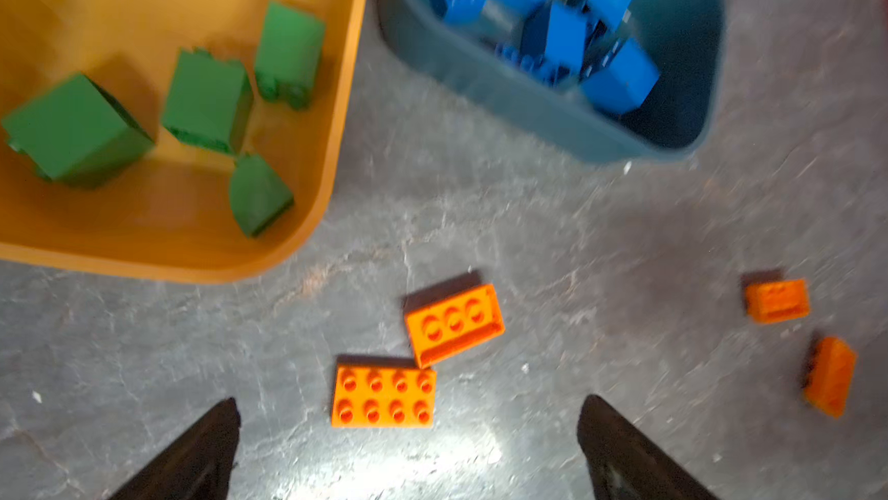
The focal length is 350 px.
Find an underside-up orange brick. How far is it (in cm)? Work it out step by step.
Position in the image: (452, 325)
Edge pixels: (410, 342), (499, 308)
Apparent size = sqrt((499 - 410)^2 + (342 - 308)^2) = 95 px
Actual size: about 6.6 cm
Depth = focal length * actual size / apparent size = 350 * 6.6 / 95 = 24.3 cm
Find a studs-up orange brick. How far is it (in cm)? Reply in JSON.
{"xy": [382, 397], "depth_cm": 21.4}
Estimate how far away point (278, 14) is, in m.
0.191
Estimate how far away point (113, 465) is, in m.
0.181
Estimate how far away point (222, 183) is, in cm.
20.4
